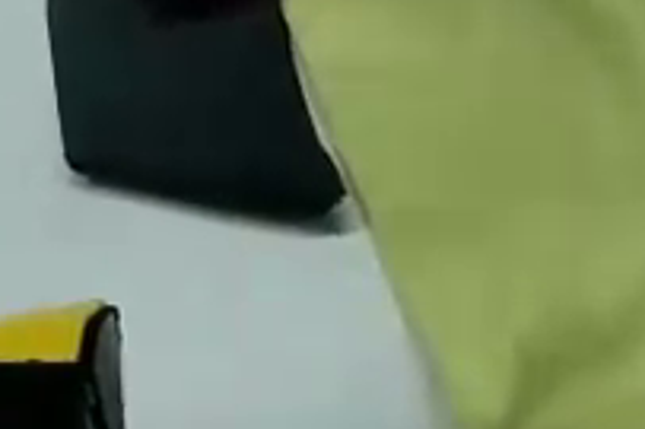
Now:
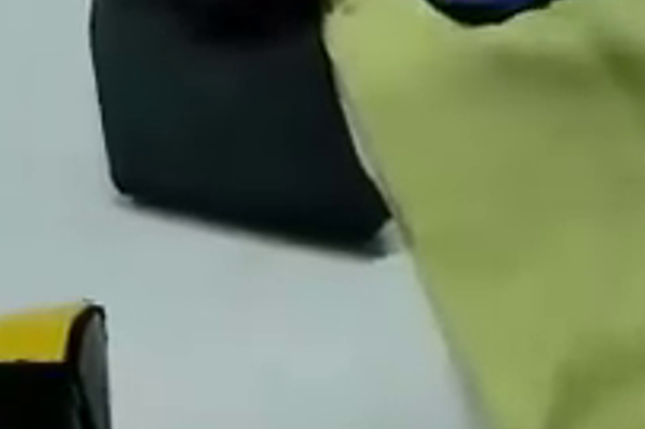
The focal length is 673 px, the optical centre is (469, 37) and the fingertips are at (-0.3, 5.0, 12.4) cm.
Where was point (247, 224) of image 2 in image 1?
[202, 201]
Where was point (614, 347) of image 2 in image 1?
[580, 324]
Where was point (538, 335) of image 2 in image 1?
[500, 311]
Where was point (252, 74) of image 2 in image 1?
[210, 47]
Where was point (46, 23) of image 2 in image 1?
[7, 6]
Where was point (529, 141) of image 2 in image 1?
[491, 112]
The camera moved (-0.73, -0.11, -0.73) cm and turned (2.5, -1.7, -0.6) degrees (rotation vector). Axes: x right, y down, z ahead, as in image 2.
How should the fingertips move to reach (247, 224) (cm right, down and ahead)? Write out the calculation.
Match in image 1: (202, 201)
Lens distortion: too large to triangulate
Depth by eye ≈ 21.9 cm
Right of the camera ≈ -7.7 cm
Down from the camera ≈ 6.5 cm
From the fingertips = (right, down, depth) − fingertips = (-7.7, 6.5, 21.9) − (-0.3, 5.0, 12.4) = (-7.4, 1.5, 9.5) cm
Between the fingers? no
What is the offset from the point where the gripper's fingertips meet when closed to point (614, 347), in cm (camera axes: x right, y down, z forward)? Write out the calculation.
Match in image 1: (580, 324)
Lens distortion: too large to triangulate
Depth by eye ≈ 19.6 cm
Right of the camera ≈ 4.7 cm
Down from the camera ≈ 9.9 cm
From the fingertips = (right, down, depth) − fingertips = (4.7, 9.9, 19.6) − (-0.3, 5.0, 12.4) = (5.0, 4.9, 7.2) cm
Between the fingers? no
